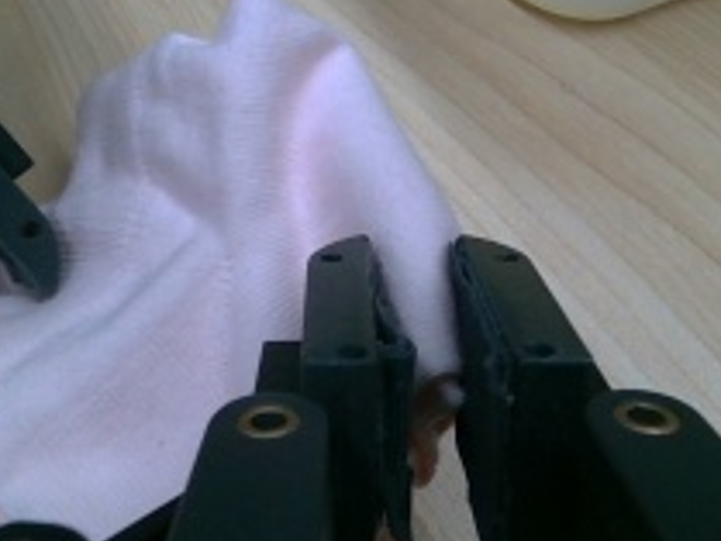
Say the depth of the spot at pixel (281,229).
around 9.7 centimetres

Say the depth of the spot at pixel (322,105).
around 10.3 centimetres

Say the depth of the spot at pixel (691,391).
around 14.2 centimetres

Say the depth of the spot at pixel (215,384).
around 9.4 centimetres

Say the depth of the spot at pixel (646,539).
around 5.7 centimetres

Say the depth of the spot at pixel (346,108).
around 10.2 centimetres

